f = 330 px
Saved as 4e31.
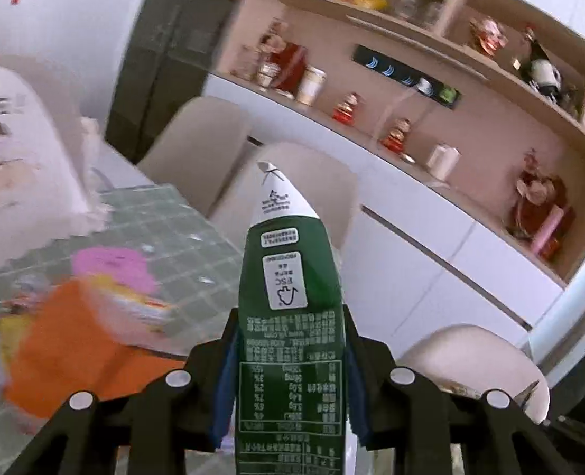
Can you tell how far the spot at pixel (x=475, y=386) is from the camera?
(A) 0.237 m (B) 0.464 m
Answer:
B
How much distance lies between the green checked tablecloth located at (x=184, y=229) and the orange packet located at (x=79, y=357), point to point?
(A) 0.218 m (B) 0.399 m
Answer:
B
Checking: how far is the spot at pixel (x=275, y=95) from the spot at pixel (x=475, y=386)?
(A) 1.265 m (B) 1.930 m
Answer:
A
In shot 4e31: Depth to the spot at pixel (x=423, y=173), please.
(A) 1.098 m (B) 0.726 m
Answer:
A
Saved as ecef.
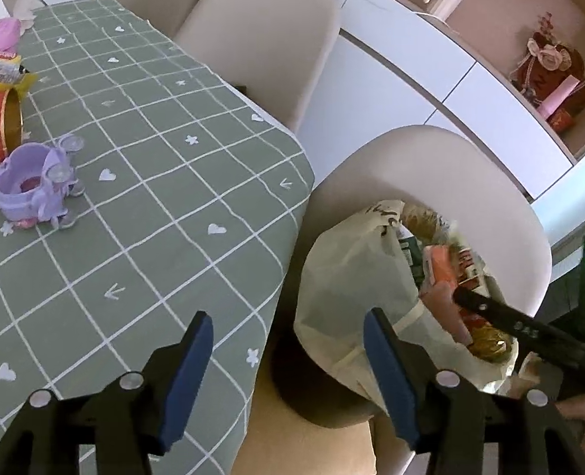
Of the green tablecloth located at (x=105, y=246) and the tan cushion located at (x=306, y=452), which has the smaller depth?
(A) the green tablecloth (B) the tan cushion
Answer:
A
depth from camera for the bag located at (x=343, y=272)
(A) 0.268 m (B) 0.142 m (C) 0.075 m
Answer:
A
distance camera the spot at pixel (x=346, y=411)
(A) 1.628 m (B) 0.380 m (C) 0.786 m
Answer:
B
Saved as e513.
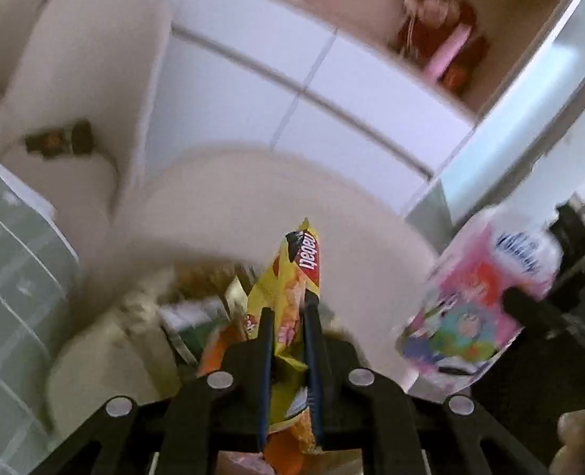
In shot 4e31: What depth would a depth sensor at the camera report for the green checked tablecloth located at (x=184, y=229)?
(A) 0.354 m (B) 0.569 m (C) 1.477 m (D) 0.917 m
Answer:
B
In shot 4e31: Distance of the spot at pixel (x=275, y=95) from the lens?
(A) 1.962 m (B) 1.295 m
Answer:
B
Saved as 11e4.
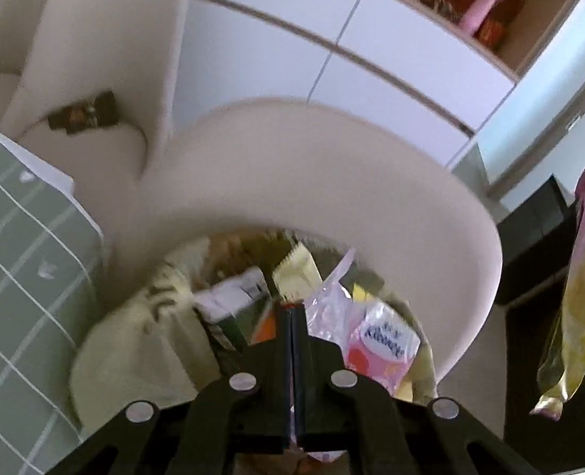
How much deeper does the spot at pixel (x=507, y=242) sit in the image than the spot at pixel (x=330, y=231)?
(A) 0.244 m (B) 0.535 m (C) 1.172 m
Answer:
C
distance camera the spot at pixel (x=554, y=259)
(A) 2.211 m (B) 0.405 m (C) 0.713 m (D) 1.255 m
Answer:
D
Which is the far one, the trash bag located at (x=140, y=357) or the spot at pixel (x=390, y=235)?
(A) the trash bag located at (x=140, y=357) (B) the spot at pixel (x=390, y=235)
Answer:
B
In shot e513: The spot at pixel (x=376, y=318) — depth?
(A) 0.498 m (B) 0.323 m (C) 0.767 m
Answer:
B
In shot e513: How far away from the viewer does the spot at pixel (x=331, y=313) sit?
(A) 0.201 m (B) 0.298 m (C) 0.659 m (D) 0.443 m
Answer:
B
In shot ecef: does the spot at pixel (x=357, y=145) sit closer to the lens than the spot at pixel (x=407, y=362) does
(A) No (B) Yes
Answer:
A
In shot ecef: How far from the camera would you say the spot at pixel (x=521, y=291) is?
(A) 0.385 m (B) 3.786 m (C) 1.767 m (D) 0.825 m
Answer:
A
